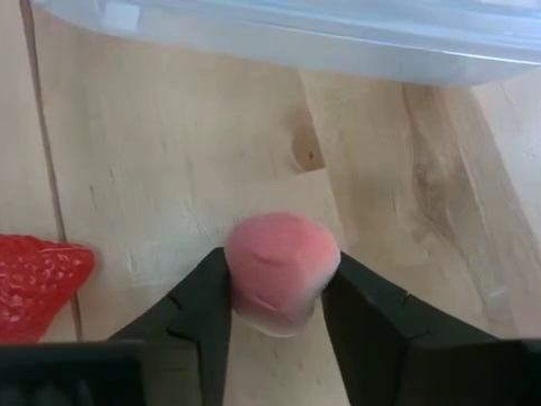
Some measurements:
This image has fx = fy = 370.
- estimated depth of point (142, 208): 115 millimetres
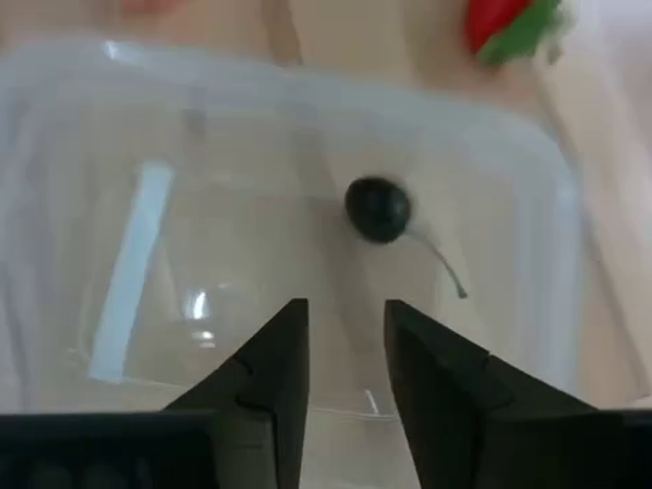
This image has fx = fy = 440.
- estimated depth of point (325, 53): 186 millimetres
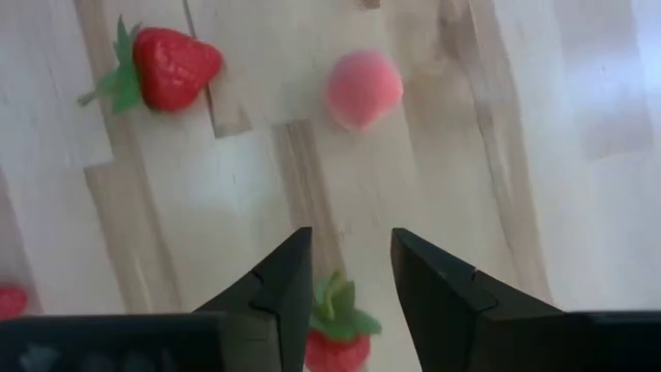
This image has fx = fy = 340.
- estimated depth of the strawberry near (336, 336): 152 millimetres
